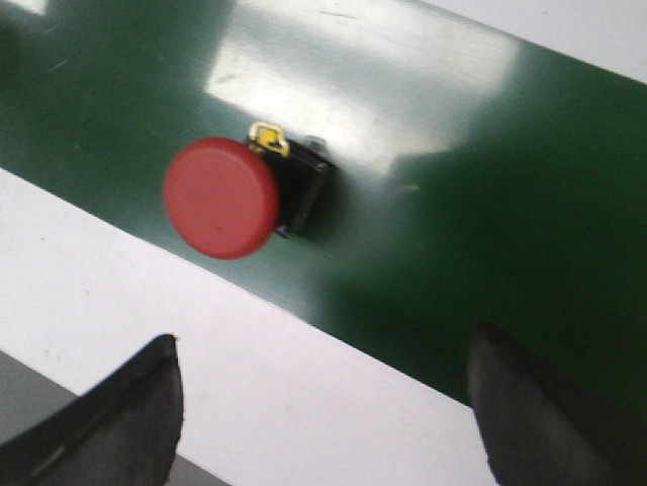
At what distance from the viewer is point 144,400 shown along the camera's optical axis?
0.302 ft

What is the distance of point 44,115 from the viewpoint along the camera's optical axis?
0.25m

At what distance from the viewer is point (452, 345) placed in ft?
0.71

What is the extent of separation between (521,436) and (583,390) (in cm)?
1.6

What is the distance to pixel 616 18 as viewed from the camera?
244mm

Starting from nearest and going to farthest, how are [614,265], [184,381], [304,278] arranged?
[614,265]
[304,278]
[184,381]

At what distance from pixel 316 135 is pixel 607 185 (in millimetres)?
119

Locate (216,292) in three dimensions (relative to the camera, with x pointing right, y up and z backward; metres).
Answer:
(-0.067, -0.039, -0.321)

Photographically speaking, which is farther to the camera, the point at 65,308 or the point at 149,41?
the point at 65,308

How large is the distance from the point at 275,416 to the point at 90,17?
0.25m

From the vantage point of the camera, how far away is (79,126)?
0.818 feet

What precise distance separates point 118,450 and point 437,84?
17.8cm

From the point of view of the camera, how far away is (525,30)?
10.02 inches

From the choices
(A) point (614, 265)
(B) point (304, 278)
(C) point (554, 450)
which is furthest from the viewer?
(B) point (304, 278)

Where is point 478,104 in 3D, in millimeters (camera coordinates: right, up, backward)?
(65, 52, -204)

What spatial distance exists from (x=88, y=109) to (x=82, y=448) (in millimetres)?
213

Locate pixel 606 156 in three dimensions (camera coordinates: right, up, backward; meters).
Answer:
(0.111, 0.029, -0.196)

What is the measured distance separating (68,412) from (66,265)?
296 millimetres

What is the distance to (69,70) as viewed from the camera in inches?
9.74

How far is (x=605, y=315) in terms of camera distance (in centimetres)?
20.3

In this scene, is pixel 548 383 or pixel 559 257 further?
pixel 559 257

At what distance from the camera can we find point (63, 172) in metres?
0.26

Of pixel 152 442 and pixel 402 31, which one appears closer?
pixel 152 442
